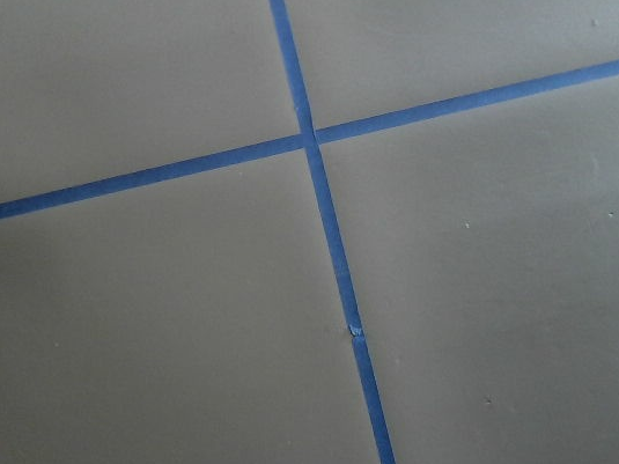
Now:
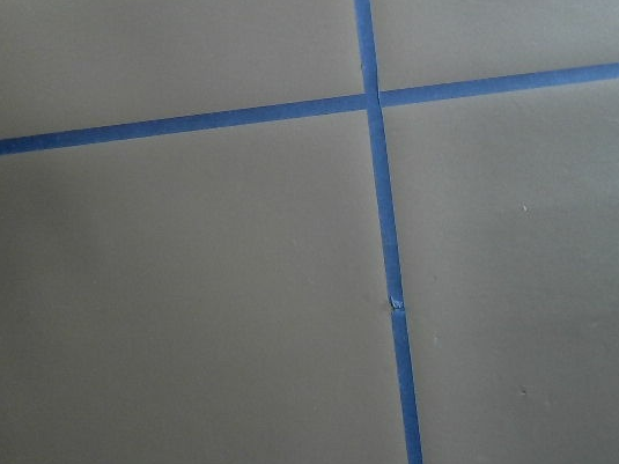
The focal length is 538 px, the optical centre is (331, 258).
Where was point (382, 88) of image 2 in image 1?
[317, 126]
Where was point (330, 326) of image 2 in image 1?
[294, 361]
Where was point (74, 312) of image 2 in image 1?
[40, 378]
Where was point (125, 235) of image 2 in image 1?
[82, 296]
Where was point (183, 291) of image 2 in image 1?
[145, 343]
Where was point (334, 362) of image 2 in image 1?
[302, 396]
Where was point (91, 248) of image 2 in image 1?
[50, 312]
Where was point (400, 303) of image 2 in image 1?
[359, 330]
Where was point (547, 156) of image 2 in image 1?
[482, 174]
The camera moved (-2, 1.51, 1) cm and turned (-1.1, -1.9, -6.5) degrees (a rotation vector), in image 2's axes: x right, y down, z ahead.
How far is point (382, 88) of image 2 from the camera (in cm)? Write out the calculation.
Same point in image 1: (317, 126)
Lens distortion: small
Corrected for the turn = (317, 126) rotated by (1.1, 1.9, 6.5) degrees = (350, 115)
Shift in x = 350 - 382 = -32 px
Pixels from centre = 350 - 331 = 19 px
Depth = (focal length × move right - pixels from centre × move ahead) / shift = (538 × (-2) - 19 × 1) / (-32) = (-1076 - 19) / (-32) = -1095 / (-32) = 34.2 cm
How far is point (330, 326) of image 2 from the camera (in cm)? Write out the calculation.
Same point in image 1: (294, 361)
Lens distortion: small
Corrected for the turn = (294, 361) rotated by (1.1, 1.9, 6.5) degrees = (301, 346)
Shift in x = 301 - 330 = -29 px
Pixels from centre = 301 - 331 = -30 px
Depth = (focal length × move right - pixels from centre × move ahead) / shift = (538 × (-2) - (-30) × 1) / (-29) = (-1076 - (-30)) / (-29) = -1046 / (-29) = 36.1 cm
